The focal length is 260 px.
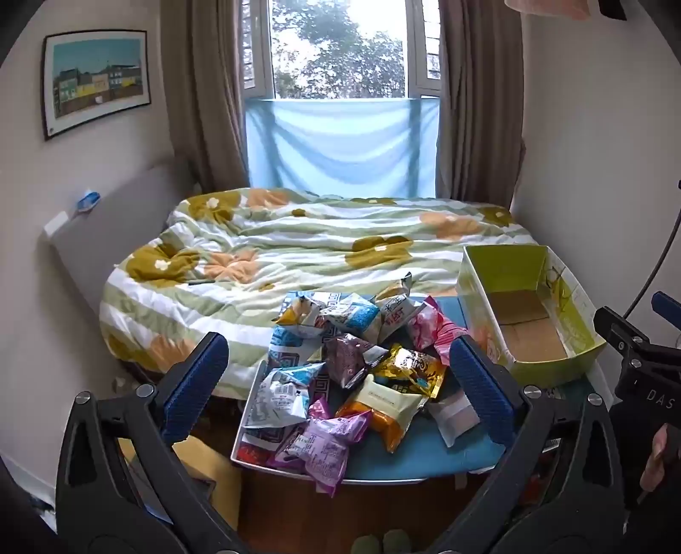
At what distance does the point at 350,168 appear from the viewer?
1.618 metres

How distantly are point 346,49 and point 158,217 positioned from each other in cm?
142.6

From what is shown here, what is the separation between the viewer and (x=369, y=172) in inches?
64.03

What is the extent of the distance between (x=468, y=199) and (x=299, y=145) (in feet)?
3.765

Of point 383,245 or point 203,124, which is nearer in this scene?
point 383,245

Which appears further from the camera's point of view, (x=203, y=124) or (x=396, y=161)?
(x=396, y=161)

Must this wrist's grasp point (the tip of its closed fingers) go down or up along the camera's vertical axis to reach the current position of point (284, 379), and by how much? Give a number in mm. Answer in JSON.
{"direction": "down", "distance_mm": 143}

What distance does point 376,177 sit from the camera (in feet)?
5.388

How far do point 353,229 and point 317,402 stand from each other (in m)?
0.849

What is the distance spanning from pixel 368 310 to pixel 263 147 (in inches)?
58.59

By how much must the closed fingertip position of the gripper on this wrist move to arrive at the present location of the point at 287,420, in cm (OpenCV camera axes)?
(-7.3, 18.9, 18.5)

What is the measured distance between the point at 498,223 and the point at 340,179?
101.4 cm

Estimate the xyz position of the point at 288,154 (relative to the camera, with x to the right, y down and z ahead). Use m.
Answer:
(-0.331, -0.691, 1.584)

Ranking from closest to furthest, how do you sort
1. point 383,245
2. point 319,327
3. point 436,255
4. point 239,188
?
point 319,327
point 436,255
point 383,245
point 239,188

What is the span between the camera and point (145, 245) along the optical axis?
0.979 meters

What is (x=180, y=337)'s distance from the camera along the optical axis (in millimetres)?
750

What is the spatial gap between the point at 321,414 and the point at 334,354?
0.351 ft

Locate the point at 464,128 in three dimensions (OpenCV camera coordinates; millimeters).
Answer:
(714, -758, 1236)

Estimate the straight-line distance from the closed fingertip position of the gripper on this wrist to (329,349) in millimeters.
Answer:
306

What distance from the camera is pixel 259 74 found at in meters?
1.268

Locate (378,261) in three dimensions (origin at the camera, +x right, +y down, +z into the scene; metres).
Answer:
(0.140, 0.001, 0.955)

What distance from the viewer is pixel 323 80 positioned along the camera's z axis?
131.4cm

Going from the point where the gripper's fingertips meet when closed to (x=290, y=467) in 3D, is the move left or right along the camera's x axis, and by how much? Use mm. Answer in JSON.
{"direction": "left", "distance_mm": 69}

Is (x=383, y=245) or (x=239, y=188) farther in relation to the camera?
(x=239, y=188)

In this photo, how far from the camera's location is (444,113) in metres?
1.202

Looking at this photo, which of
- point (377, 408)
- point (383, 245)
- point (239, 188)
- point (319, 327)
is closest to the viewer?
point (377, 408)

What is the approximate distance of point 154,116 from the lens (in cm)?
110.4
